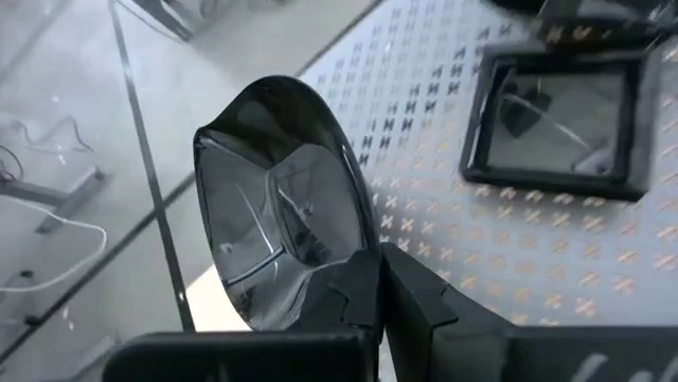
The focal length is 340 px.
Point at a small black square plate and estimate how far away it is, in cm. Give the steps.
Location: (561, 132)
Opposite edges: (553, 191), (565, 53)
Size in pixels = √((565 - 553)² + (191 - 53)²) = 139 px
Real size ≈ 6.2 cm
Distance = focal length × real size / size in pixels = 340 × 6.2 / 139 = 15.2 cm
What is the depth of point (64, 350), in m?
1.874
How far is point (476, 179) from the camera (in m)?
0.155
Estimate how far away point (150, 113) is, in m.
2.223
